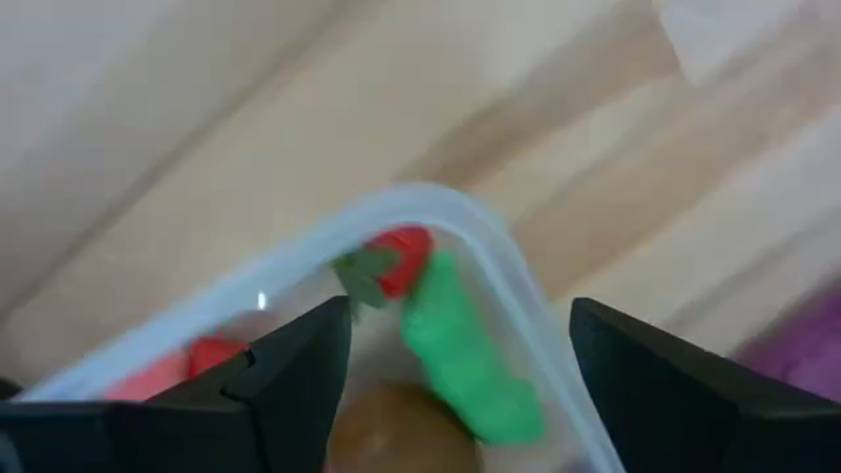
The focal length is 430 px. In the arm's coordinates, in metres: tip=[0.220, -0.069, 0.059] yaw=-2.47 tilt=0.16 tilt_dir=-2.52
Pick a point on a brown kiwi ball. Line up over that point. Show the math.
Brown kiwi ball: at (401, 434)
Where the gripper would land: (433, 254)
Offset right in the image ≈ -0.015 m
Offset up in the image ≈ -0.065 m
Image right, in the arm's axes = (cos(yaw), sin(yaw)) = (cos(-2.47), sin(-2.47)) = (-0.783, -0.622)
Image up, in the arm's axes = (-sin(yaw), cos(yaw)) = (0.622, -0.783)
Move = offset right × image right + offset up × image up = -0.015 × (-0.783, -0.622) + (-0.065) × (0.622, -0.783) = (-0.029, 0.060) m
Target = tip + move = (0.220, -0.069) + (-0.029, 0.060) = (0.191, -0.009) m
Distance to move = √((-0.029)² + 0.060²) = 0.067 m
Already lined up (within 0.02 m)? 0.067 ≥ 0.02, so no
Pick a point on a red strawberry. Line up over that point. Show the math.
Red strawberry: at (410, 263)
Where the gripper would land: (433, 254)
Offset right in the image ≈ -0.009 m
Offset up in the image ≈ -0.002 m
Image right, in the arm's axes = (cos(yaw), sin(yaw)) = (cos(-2.47), sin(-2.47)) = (-0.783, -0.622)
Image up, in the arm's axes = (-sin(yaw), cos(yaw)) = (0.622, -0.783)
Move = offset right × image right + offset up × image up = -0.009 × (-0.783, -0.622) + (-0.002) × (0.622, -0.783) = (0.006, 0.007) m
Target = tip + move = (0.220, -0.069) + (0.006, 0.007) = (0.226, -0.062) m
Distance to move = √(0.006² + 0.007²) = 0.009 m
Already lined up (within 0.02 m)? 0.009 < 0.02, so yes
